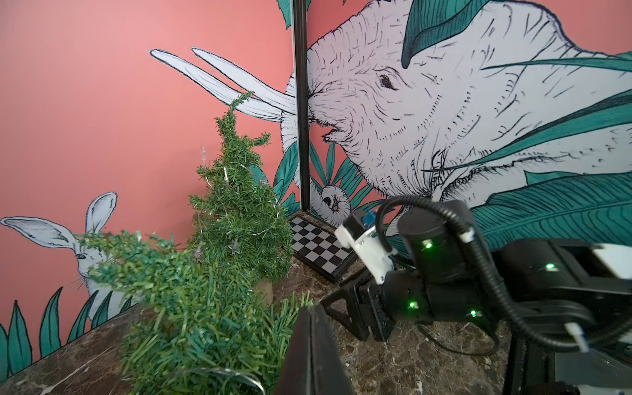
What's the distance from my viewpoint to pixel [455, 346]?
466mm
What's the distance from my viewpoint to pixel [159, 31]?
498mm
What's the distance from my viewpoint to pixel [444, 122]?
522mm
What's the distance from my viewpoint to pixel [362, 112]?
668mm
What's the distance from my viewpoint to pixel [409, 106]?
565mm
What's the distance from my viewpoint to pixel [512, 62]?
411mm
